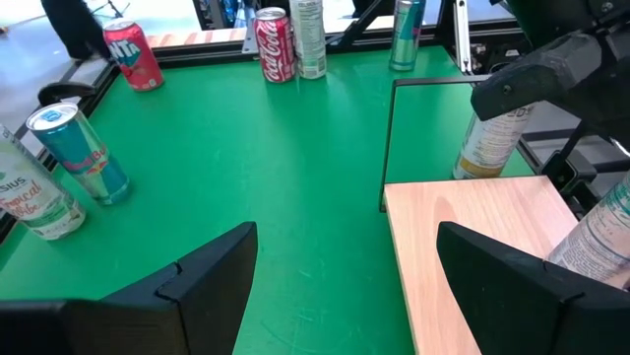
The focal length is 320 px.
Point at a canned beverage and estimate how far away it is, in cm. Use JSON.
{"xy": [57, 123], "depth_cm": 34.8}
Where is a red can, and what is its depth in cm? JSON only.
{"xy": [132, 53], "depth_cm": 58.5}
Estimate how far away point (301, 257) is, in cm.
36.8
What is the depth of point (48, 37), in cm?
306.2
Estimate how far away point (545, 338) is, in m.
0.06
